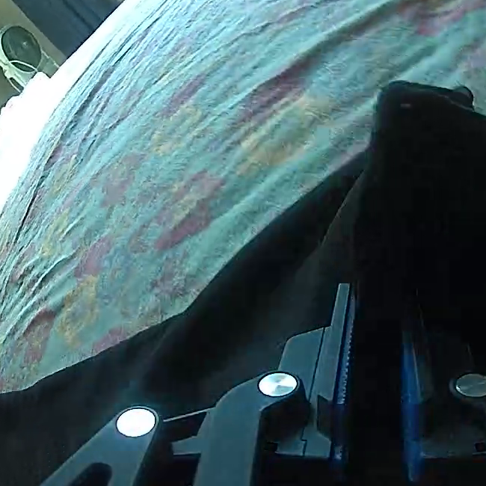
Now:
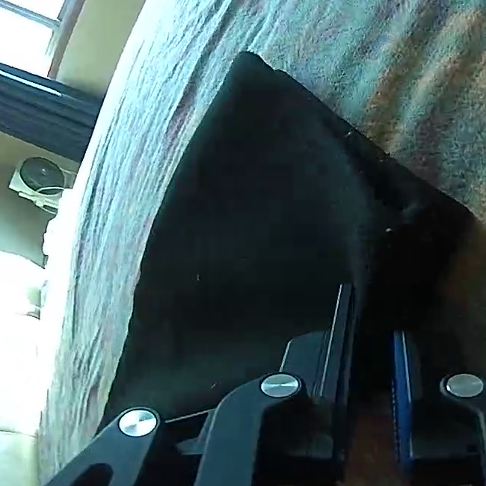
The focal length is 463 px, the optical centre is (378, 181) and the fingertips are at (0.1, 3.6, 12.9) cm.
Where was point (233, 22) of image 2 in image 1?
[384, 26]
